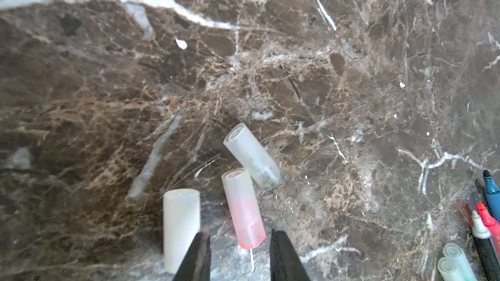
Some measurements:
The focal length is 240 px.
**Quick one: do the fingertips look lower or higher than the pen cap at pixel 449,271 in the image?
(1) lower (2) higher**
2

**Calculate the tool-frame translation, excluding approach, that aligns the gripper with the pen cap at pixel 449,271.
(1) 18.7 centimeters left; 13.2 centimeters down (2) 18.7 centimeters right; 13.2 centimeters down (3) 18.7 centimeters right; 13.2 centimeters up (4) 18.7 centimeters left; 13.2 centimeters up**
2

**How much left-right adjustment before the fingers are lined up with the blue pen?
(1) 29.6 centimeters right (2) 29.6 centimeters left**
1

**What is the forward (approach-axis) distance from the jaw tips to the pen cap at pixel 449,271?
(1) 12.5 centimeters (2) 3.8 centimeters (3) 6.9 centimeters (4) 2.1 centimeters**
3

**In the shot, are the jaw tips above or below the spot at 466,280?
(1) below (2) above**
2

